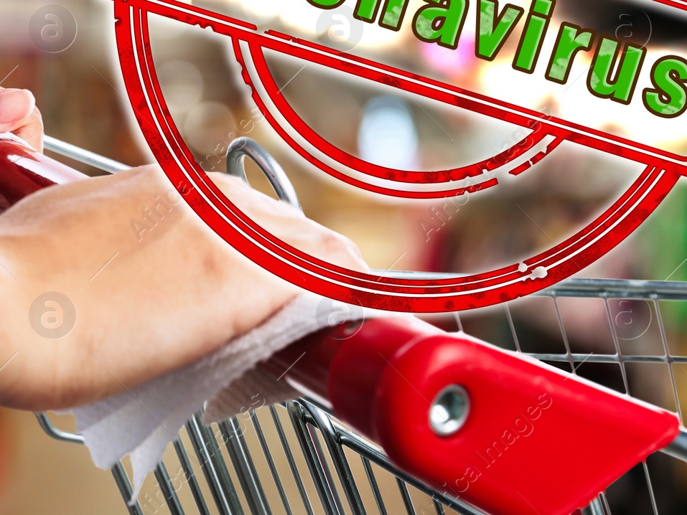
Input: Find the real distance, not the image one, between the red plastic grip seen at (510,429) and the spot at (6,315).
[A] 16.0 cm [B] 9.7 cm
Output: A
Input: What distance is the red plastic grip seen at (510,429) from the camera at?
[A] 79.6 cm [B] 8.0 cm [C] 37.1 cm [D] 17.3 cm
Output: C
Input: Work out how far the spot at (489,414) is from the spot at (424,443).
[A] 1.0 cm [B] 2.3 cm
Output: B
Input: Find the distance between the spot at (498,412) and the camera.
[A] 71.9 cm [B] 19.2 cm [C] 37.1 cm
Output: C
